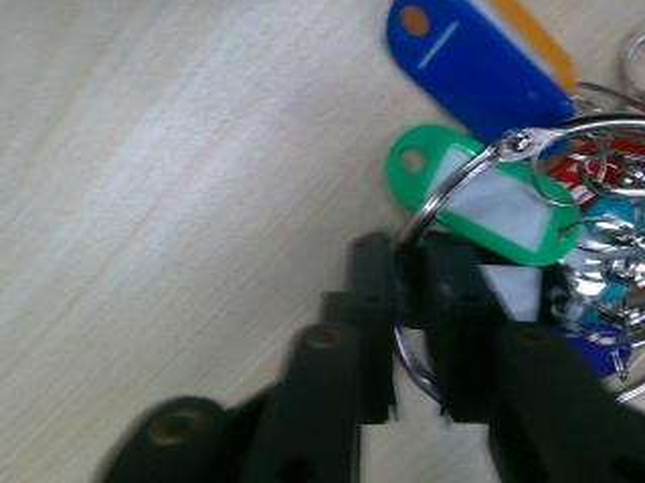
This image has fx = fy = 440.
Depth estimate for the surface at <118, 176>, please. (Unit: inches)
Estimated at 4.2 inches.
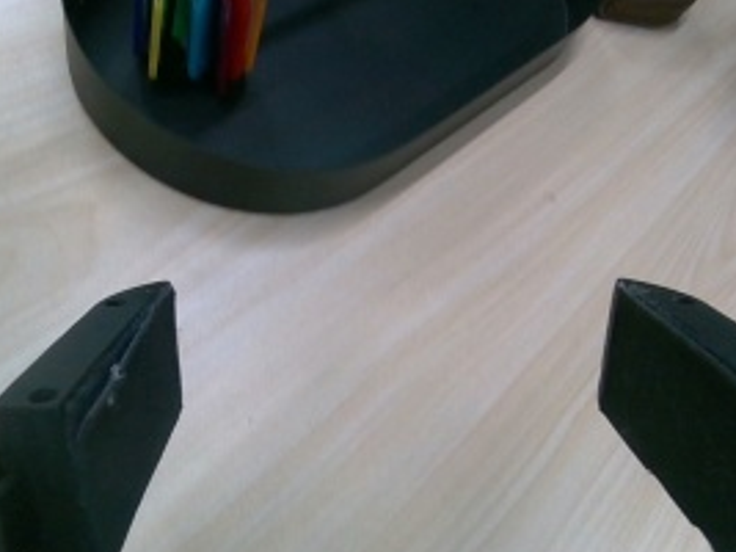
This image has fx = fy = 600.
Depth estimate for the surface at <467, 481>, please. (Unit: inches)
Estimated at 8.1 inches.
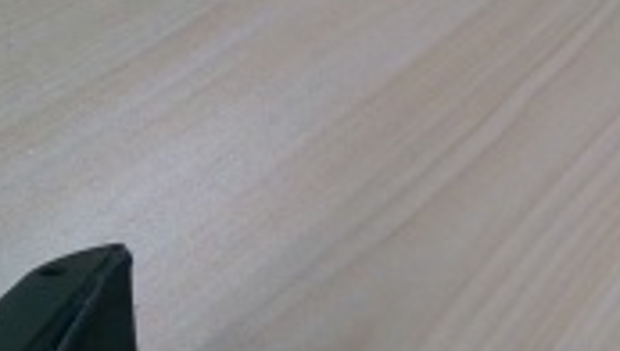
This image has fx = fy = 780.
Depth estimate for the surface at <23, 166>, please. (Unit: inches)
Estimated at 5.9 inches.
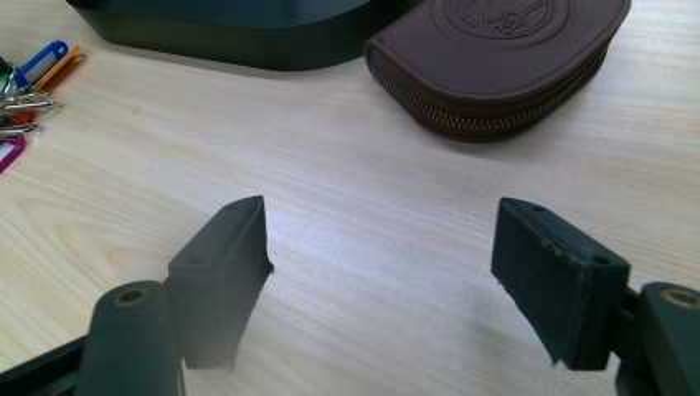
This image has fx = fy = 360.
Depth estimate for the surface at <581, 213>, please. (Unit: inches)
Estimated at 5.4 inches.
